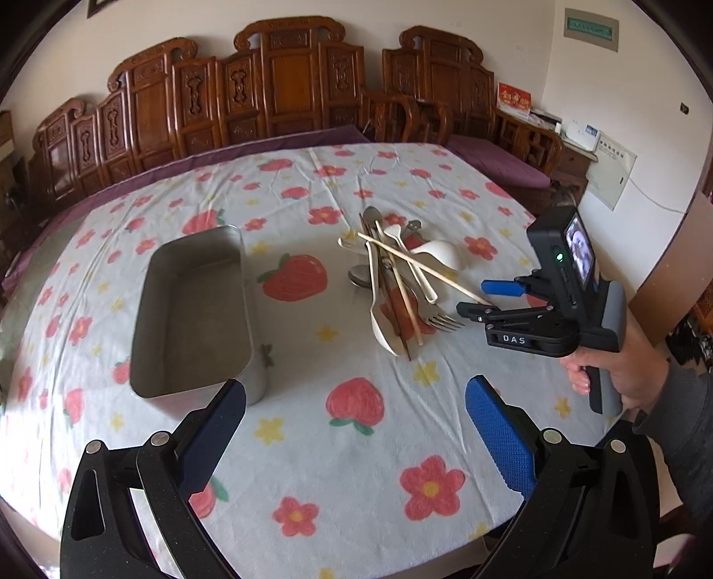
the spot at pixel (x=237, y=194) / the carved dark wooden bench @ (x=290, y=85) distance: 938 mm
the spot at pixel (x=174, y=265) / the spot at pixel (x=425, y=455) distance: 356 mm
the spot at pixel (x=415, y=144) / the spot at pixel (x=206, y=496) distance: 873 mm
